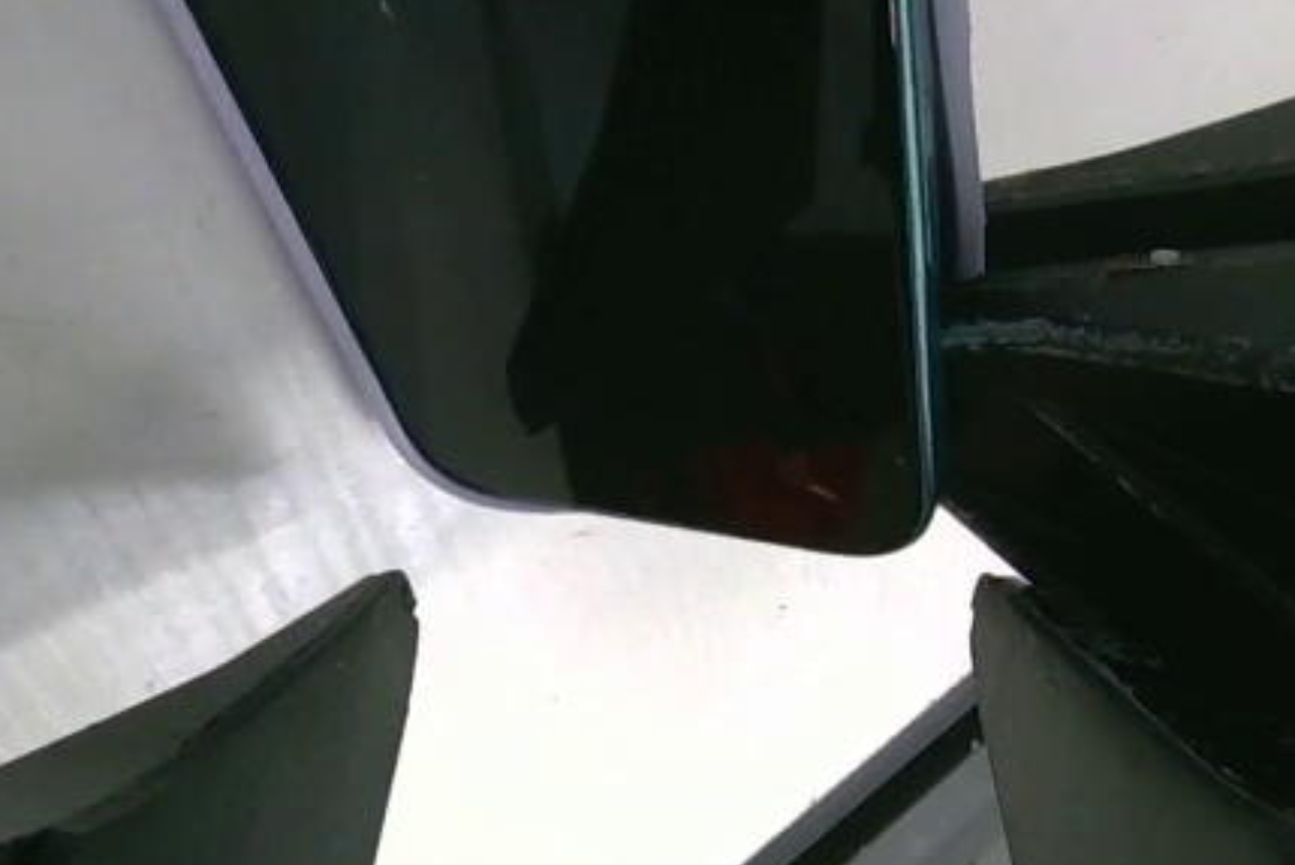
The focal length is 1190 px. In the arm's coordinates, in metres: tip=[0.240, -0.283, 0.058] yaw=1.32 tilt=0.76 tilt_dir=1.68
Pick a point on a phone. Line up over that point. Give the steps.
Phone: at (555, 16)
Spot straight below the gripper: (503, 452)
Error right in the image: about -0.011 m (measured parallel to the ground, though from here the point appears right of the landing spot)
Error up in the image: about 0.072 m
Image right, in the arm's axes = (cos(yaw), sin(yaw)) = (cos(1.32), sin(1.32)) = (0.248, 0.969)
Image up, in the arm's axes = (-sin(yaw), cos(yaw)) = (-0.969, 0.248)
Move = error right * image right + error up * image up = -0.011 * (0.248, 0.969) + 0.072 * (-0.969, 0.248) = (-0.072, 0.007) m
Target = tip + move = (0.240, -0.283) + (-0.072, 0.007) = (0.168, -0.276) m
Distance to move = sqrt((-0.072)^2 + 0.007^2) = 0.072 m
Lined up before the move (within 0.02 m)? 0.072 >= 0.02, so no
